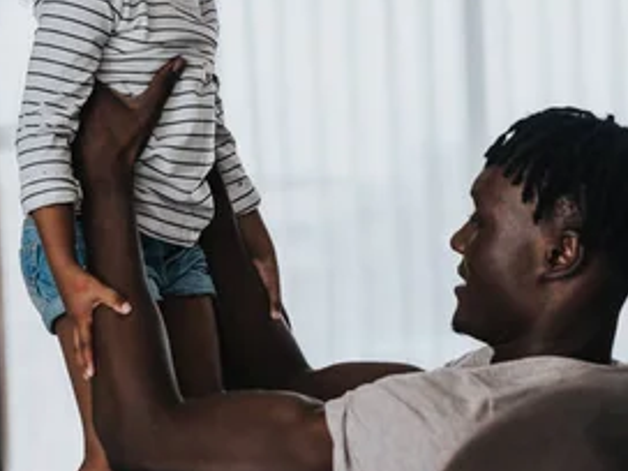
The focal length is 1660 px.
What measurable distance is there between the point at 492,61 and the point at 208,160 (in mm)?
3304

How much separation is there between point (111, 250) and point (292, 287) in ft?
12.9

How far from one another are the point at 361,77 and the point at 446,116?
314 millimetres

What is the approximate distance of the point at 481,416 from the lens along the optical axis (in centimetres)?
125

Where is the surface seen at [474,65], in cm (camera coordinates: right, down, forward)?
(51, -53, 523)

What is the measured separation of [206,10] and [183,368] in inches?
20.2

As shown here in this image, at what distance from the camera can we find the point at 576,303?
1.58 meters

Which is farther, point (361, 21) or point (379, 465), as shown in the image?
point (361, 21)

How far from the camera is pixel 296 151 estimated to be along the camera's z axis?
545cm

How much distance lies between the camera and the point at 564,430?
921 mm

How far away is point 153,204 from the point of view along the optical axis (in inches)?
78.1

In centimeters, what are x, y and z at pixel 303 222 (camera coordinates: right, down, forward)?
(-3, -4, 545)

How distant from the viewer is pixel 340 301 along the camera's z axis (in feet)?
17.7

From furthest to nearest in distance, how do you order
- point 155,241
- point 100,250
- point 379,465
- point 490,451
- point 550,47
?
point 550,47, point 155,241, point 100,250, point 379,465, point 490,451

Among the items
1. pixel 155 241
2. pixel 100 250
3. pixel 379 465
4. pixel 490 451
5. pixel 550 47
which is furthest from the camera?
pixel 550 47

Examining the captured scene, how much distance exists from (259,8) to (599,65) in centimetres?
115

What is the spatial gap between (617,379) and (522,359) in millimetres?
526

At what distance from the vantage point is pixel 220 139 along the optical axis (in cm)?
225

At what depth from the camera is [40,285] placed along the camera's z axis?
6.40 feet

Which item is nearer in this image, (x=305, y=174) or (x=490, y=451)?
(x=490, y=451)

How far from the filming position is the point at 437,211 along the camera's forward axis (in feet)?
17.3

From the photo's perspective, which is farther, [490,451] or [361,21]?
[361,21]

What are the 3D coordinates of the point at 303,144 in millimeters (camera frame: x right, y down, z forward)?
(-34, -299, 5441)
